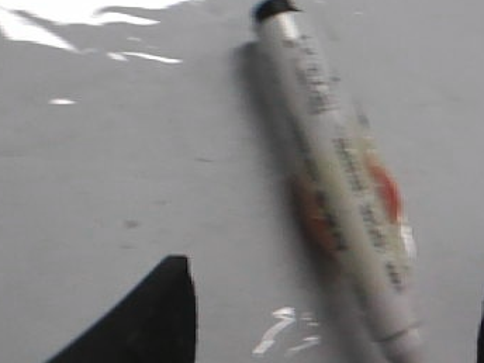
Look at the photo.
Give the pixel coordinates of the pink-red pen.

not visible

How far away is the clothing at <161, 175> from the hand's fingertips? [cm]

not in view

